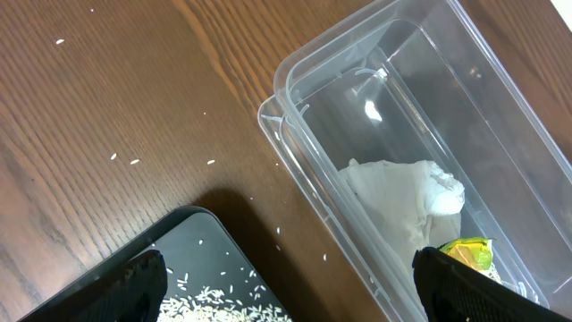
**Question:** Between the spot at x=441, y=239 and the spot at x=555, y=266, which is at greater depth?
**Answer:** The spot at x=555, y=266.

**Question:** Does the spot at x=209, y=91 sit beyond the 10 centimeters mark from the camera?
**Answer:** Yes.

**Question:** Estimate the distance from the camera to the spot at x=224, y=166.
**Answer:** About 26.7 centimeters.

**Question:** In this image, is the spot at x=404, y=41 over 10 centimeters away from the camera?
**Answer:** Yes.

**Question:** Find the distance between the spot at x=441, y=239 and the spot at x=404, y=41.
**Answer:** About 18.3 centimeters.

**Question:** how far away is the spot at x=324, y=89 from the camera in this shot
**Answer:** About 27.9 centimeters.

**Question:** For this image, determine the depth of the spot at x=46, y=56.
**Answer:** About 25.6 centimeters.

